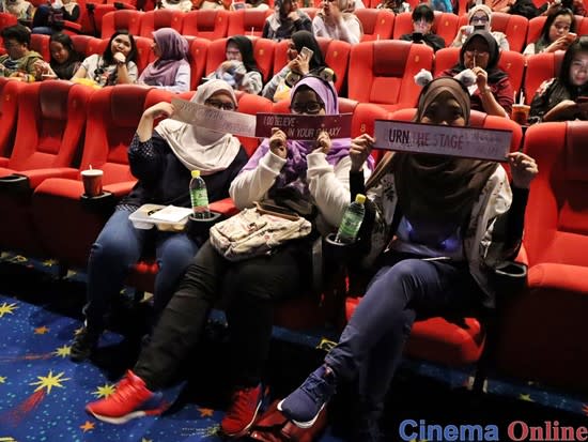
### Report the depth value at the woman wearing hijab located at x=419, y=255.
260 cm

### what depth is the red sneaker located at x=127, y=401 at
251 cm

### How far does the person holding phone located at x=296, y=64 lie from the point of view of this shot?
398 cm

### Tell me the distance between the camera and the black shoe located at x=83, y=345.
287 cm

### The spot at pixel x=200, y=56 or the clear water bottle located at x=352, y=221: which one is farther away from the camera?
the spot at pixel x=200, y=56

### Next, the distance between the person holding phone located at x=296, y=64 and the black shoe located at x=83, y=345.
186 cm

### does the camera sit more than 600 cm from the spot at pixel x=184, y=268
no

